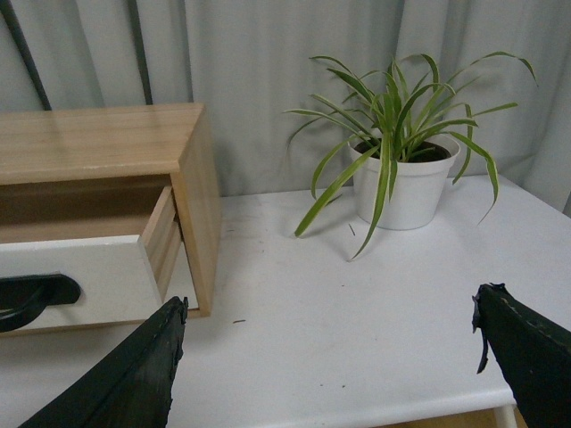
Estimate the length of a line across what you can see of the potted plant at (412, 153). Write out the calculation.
Real span ≈ 29.6 cm
Edge pixels: (410, 56), (414, 228)
Span in the image = √((414 − 410)² + (228 − 56)²) = 172 px
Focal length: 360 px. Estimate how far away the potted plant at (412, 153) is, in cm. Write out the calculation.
Depth = focal length × real span ÷ span in the image = 360 × 29.6 ÷ 172 = 62.0 cm
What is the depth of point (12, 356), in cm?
41.0
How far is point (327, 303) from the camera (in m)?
0.466
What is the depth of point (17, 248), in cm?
24.3
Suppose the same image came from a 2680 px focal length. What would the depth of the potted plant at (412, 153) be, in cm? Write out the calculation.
Depth = focal length × real span ÷ span in the image = 2680 × 29.6 ÷ 172 = 461.2 cm
